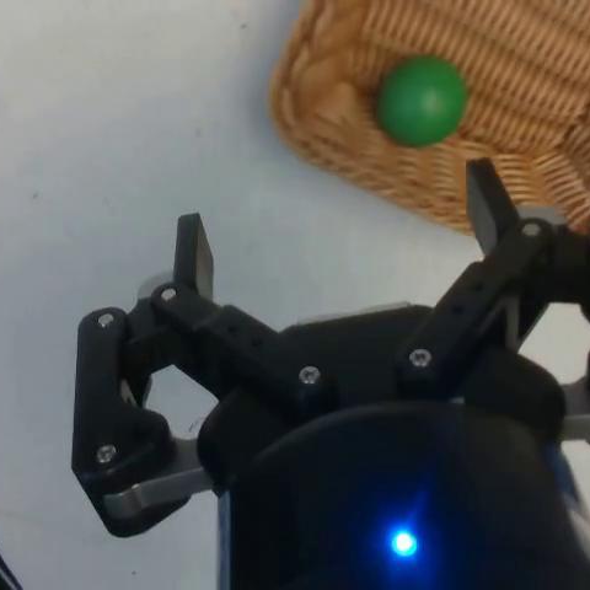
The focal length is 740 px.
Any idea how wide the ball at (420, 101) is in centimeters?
Somewhere near 4.2 cm.
